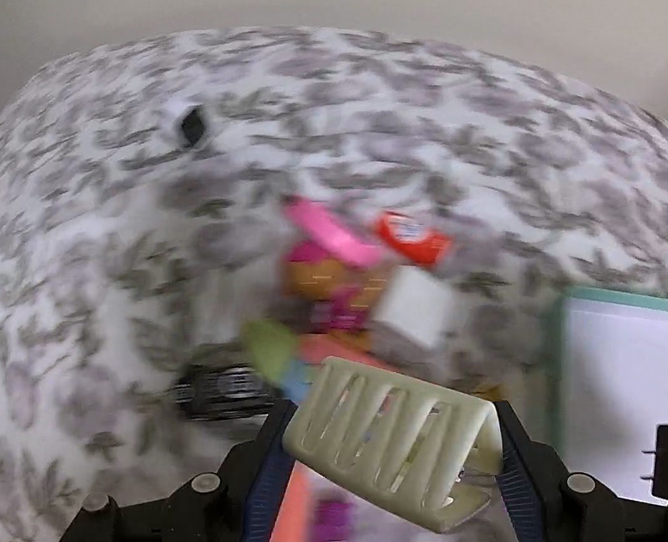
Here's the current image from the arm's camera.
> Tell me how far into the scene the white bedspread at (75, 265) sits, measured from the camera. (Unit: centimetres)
28.9 cm
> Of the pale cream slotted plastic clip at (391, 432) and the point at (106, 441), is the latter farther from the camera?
Yep
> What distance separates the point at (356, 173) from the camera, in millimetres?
303 mm
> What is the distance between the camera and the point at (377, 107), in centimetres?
34.6 cm
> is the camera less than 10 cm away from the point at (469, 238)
Nope
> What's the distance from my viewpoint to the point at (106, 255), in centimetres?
29.0 cm
